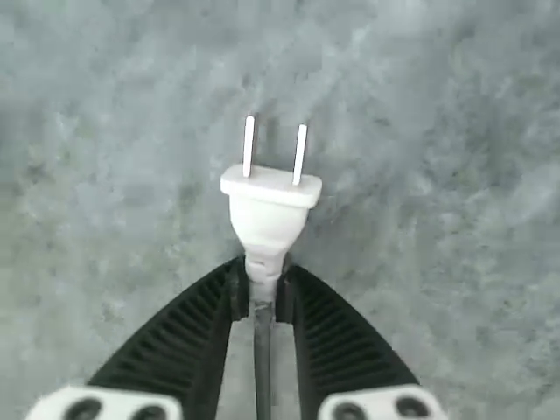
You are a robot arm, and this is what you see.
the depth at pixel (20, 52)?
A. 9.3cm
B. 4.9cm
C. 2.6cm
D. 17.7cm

A. 9.3cm

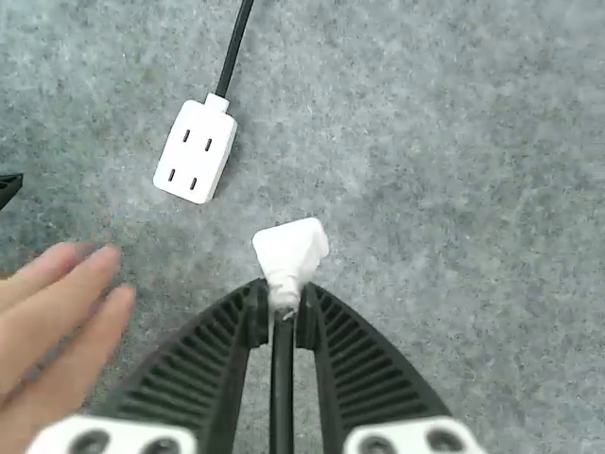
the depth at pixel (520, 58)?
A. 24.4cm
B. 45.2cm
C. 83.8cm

A. 24.4cm

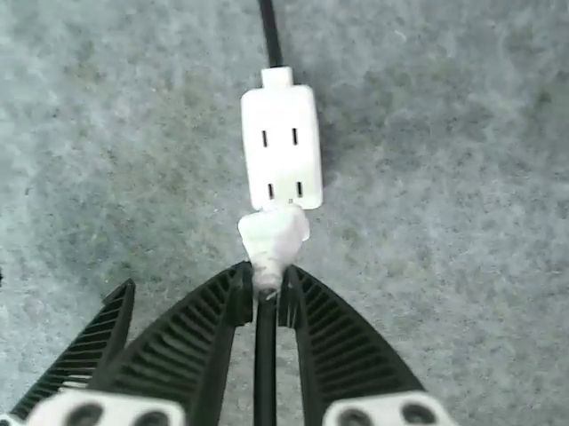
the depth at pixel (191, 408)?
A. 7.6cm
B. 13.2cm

A. 7.6cm

